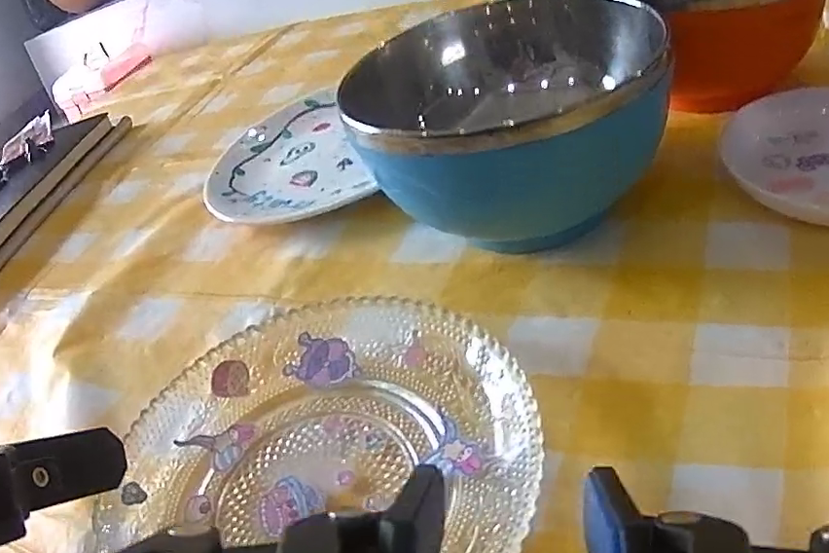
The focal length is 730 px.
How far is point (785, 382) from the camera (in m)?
0.203
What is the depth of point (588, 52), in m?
0.282
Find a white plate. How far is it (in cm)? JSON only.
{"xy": [826, 156], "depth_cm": 27.6}
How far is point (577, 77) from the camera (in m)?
0.281
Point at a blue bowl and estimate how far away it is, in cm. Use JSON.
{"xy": [534, 126], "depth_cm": 21.0}
